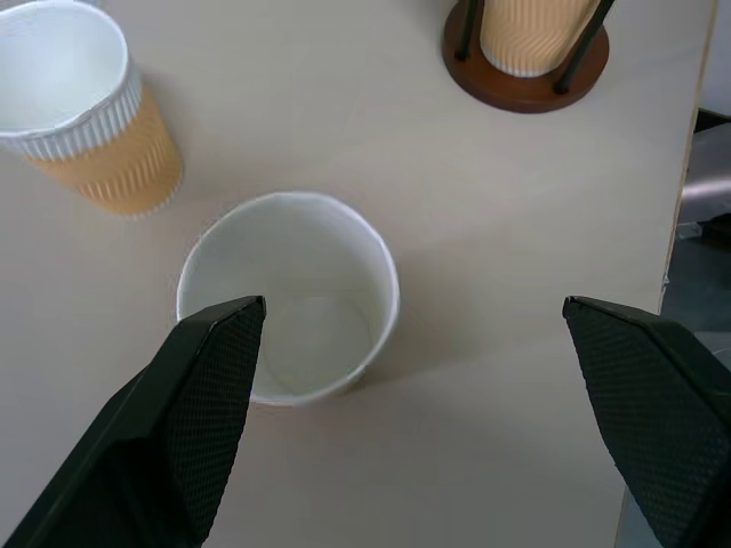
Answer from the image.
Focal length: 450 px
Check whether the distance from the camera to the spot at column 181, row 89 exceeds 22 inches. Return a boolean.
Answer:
False
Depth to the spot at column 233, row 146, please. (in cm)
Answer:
Looks like 25.7 centimeters.
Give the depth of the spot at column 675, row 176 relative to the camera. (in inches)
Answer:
It's about 9.6 inches away.
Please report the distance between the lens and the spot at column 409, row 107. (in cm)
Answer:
That's 26.3 centimeters.
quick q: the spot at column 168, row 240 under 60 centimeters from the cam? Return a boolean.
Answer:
True
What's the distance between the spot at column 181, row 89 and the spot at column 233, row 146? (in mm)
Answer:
I'd say 55 millimeters.
